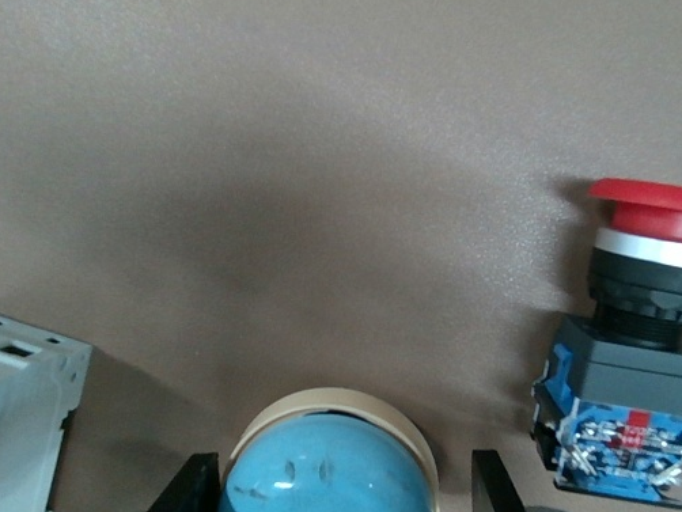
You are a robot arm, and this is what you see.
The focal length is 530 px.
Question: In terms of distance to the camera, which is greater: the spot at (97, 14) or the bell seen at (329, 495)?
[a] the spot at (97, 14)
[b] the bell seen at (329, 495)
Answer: [a]

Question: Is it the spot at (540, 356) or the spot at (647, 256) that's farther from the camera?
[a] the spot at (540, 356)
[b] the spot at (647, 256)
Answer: [a]

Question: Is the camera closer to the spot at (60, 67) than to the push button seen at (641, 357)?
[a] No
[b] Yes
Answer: [a]

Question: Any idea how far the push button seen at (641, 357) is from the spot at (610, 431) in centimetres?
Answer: 1.9 centimetres

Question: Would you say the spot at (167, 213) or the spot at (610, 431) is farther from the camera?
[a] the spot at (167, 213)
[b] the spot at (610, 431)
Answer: [a]

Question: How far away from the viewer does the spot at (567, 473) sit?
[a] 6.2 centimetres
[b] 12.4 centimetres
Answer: [b]

